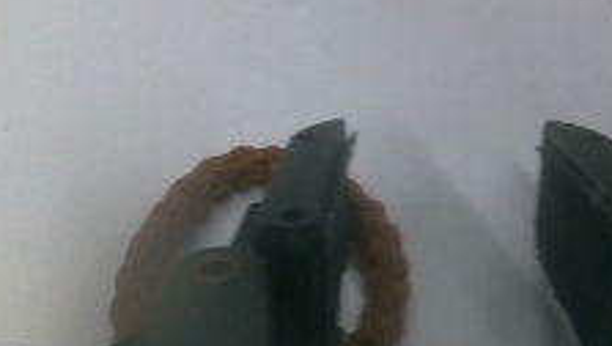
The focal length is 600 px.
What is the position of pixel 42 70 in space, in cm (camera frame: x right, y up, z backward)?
(-6.4, 2.6, -15.5)

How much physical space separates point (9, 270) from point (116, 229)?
23 millimetres

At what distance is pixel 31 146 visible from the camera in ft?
0.476

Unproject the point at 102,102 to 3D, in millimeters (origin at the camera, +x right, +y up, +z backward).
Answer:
(-46, 17, -146)

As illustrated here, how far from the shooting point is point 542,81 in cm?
12.0

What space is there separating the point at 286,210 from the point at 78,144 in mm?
84

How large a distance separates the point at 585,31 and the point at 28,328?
0.129 meters

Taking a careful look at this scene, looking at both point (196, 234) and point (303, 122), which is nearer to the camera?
point (196, 234)

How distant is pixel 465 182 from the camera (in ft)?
0.377

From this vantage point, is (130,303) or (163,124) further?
(163,124)

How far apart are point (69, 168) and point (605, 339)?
0.374 feet

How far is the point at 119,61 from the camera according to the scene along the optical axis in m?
0.150

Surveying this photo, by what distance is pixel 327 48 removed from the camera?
137mm

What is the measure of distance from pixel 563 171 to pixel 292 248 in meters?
0.038

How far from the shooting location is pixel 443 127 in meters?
0.121

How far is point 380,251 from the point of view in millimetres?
112

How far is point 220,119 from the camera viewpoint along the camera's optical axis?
0.444 ft

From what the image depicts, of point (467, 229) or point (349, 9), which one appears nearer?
point (467, 229)

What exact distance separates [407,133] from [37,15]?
106 mm

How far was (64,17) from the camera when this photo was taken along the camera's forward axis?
16.2cm

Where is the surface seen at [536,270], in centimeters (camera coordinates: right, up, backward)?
(4.2, -1.8, -10.4)
